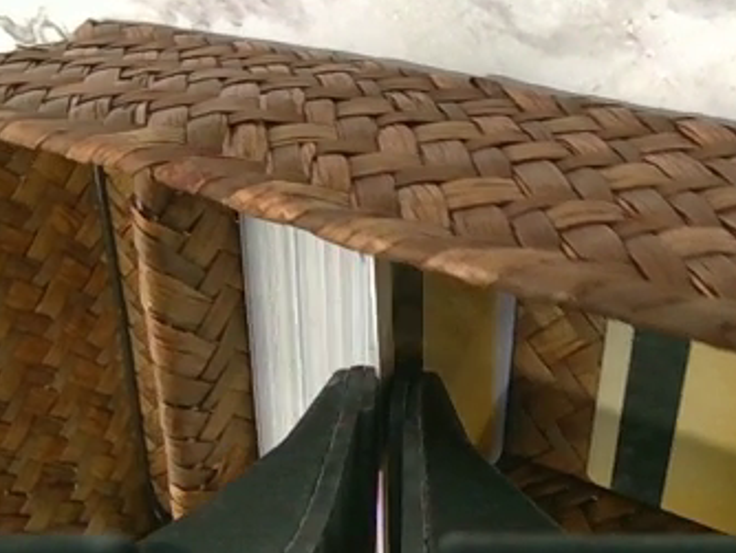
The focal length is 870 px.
depth of the surface at column 239, row 181
In inches, please. 5.2
Which is further into the scene, the surface at column 250, row 18 or the surface at column 655, row 212? surface at column 250, row 18
How far does the camera sit from the surface at column 534, row 7 in inches? 6.9
Which has the larger distance to the camera, the surface at column 560, row 479 or the surface at column 437, row 208? surface at column 560, row 479
I want to know how far the surface at column 717, row 272 is from the camera. In inches, please. 4.2
